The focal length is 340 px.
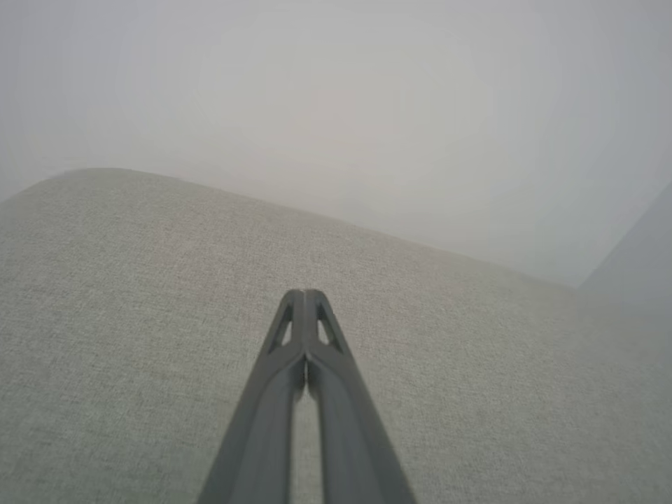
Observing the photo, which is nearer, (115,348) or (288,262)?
(115,348)

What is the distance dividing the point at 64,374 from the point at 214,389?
8.8 centimetres

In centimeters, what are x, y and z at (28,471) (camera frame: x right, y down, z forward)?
(-15.1, 10.9, 15.4)

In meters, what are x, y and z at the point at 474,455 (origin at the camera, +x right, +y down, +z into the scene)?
(0.088, 0.130, 0.227)

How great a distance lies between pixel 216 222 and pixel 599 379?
15.13 inches

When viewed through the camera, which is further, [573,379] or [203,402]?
[573,379]

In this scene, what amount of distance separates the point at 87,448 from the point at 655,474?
1.226ft

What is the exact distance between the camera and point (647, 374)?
0.336 metres

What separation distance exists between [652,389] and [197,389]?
38.9cm

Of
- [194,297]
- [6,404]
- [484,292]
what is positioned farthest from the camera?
[484,292]

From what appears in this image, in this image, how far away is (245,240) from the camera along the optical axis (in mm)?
341

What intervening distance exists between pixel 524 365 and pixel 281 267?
8.82 inches

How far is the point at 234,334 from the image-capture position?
0.802 feet

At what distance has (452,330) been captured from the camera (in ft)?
1.014

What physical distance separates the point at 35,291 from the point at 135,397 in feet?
0.385

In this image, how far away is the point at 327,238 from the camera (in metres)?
0.382

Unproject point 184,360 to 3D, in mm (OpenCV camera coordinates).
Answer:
(-99, 71, 219)

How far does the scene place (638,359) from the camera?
0.350m

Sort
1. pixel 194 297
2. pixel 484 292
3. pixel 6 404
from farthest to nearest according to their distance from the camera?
pixel 484 292, pixel 194 297, pixel 6 404

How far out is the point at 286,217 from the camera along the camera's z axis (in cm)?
40.0

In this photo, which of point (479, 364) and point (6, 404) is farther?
point (479, 364)

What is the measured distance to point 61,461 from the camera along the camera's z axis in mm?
161

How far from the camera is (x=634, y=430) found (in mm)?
277
